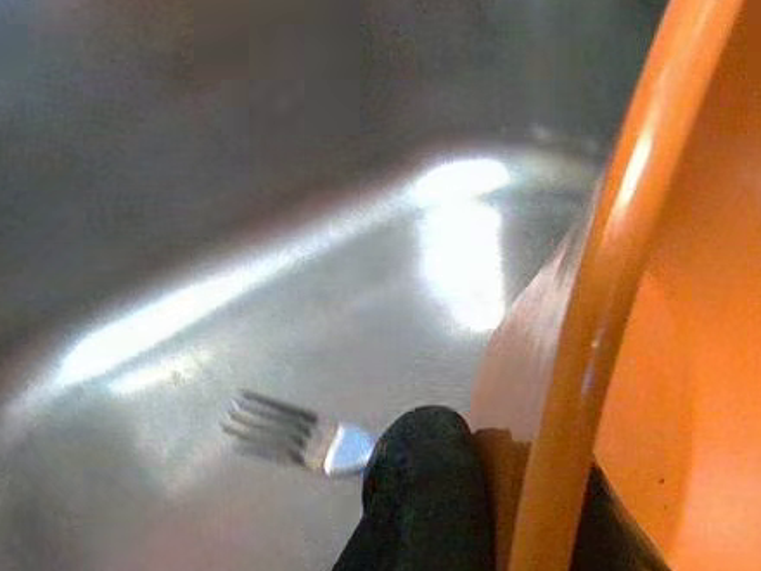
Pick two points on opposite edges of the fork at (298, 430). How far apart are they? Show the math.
Physical size ≈ 2.4 cm
Edge pixels: (288, 464), (306, 408)
Apparent size = √((306 − 288)² + (464 − 408)²) = 59 px
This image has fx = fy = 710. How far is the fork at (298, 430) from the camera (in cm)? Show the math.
Distance from the camera = focal length × physical size ÷ apparent size = 710 × 2.4 ÷ 59 = 28.9 cm
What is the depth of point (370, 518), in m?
0.074
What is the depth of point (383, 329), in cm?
29.8
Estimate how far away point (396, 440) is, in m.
0.086
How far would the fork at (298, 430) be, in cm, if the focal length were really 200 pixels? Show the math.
Distance from the camera = focal length × physical size ÷ apparent size = 200 × 2.4 ÷ 59 = 8.1 cm
